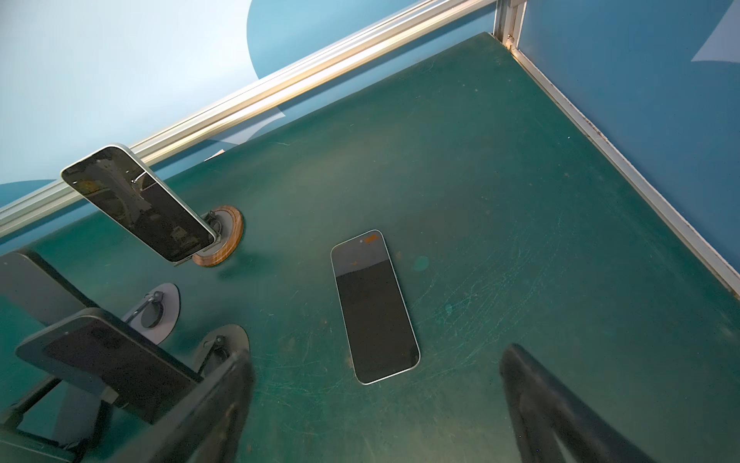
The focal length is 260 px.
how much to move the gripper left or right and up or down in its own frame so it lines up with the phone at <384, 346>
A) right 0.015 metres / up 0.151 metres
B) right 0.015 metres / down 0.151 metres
B) right 0.015 metres / down 0.151 metres
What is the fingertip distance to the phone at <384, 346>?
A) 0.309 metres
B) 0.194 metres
B) 0.194 metres
